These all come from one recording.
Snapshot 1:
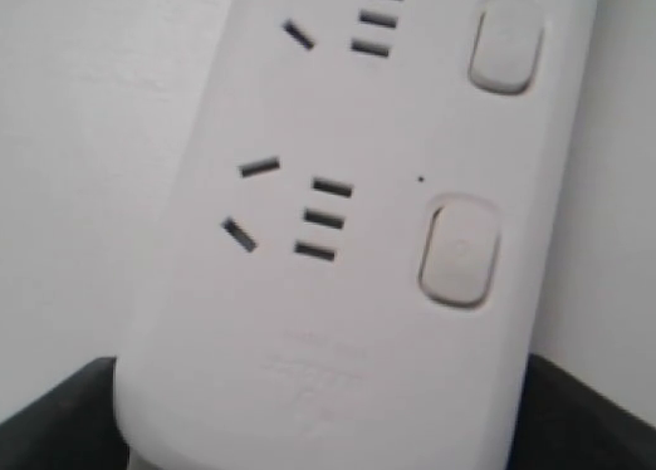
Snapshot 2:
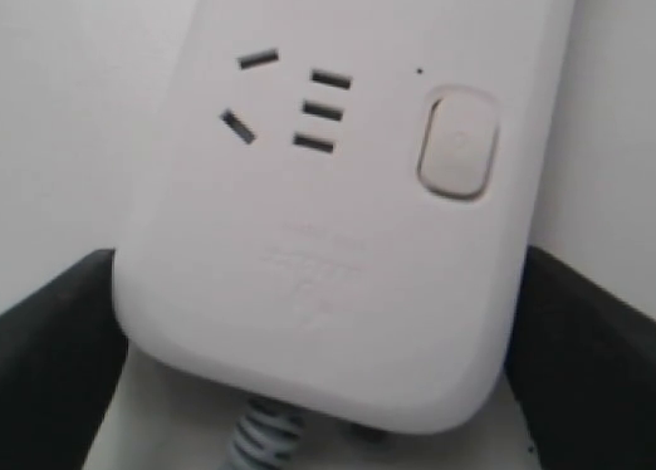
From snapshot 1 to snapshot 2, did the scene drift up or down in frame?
Up
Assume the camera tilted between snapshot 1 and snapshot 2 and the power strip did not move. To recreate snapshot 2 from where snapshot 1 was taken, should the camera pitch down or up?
Down
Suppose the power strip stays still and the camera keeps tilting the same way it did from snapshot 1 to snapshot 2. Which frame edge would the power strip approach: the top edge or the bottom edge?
The top edge
